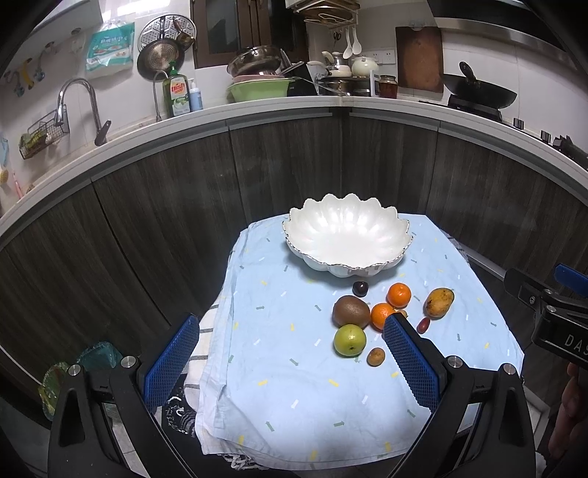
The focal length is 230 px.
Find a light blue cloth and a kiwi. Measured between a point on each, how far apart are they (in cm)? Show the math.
Light blue cloth: pixel (280, 400), depth ≈ 25.7 cm
Kiwi: pixel (350, 309), depth ≈ 32.6 cm
Gap across the image ≈ 15.4 cm
Depth gap = 32.6 − 25.7 = 6.9 cm
Distance = √(gap across the image² + depth gap²) = √(15.4² + 6.9²) = 16.9 cm
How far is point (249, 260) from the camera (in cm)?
49.6
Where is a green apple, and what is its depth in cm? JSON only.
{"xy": [350, 339], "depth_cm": 28.9}
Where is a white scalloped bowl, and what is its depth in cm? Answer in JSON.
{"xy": [348, 236], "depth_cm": 54.6}
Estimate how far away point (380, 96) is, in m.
0.90
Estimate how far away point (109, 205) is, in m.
0.43
